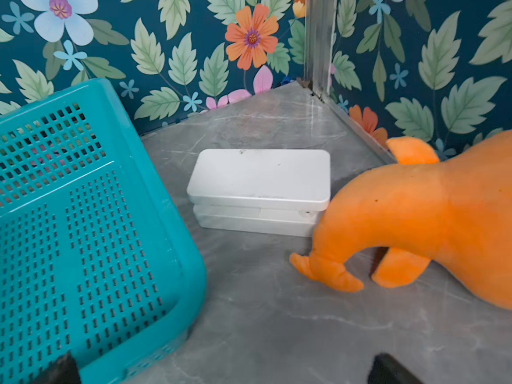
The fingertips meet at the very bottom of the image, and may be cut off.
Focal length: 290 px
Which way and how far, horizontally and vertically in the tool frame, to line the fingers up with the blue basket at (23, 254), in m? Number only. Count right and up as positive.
(-0.236, -0.123)
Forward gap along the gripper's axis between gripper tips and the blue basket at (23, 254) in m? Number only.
0.228
